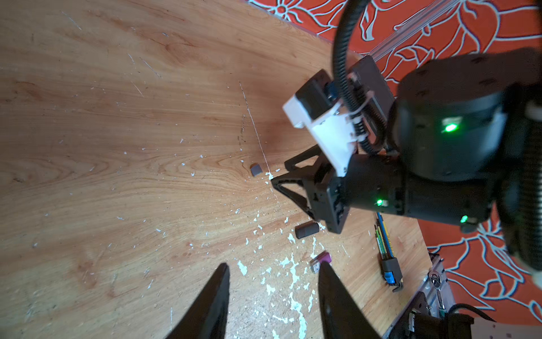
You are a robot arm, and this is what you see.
- Measured only along the gripper's pointing direction, how far away from the fingertips is the small grey cover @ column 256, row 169?
- 219 mm
- How far must I push the gripper forward so the fingertips line up with the black capped stick?
- 194 mm
- Lateral offset direction of the small grey cover relative to the TCP: left or right?
- Left
- is the gripper right of the black capped stick
- No
